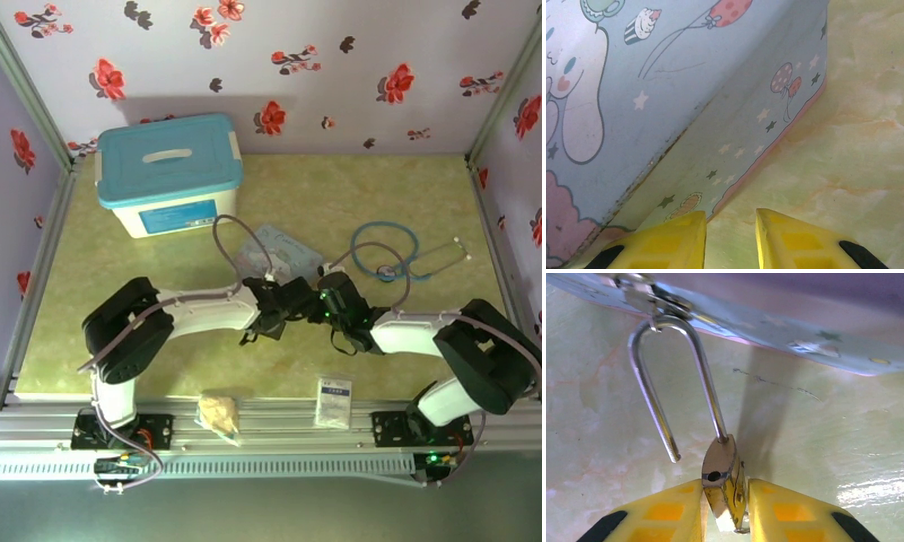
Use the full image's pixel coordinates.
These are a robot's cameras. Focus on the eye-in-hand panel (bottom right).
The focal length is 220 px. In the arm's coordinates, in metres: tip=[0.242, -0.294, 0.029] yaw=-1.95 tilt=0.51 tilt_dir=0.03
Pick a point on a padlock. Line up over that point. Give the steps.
Padlock: at (719, 466)
Spot straight below the gripper: (727, 476)
Error right in the image ≈ -0.002 m
Error up in the image ≈ 0.007 m
Image right, in the arm's axes = (cos(yaw), sin(yaw)) = (cos(-1.95), sin(-1.95)) = (-0.370, -0.929)
Image up, in the arm's axes = (-sin(yaw), cos(yaw)) = (0.929, -0.370)
Move = error right · image right + error up · image up = -0.002 · (-0.370, -0.929) + 0.007 · (0.929, -0.370) = (0.007, -0.001) m
Target = tip + move = (0.242, -0.294) + (0.007, -0.001) = (0.249, -0.295) m
Distance to move = √(0.007² + (-0.001)²) = 0.007 m
Lined up before moving (within 0.02 m)? 0.007 < 0.02, so yes
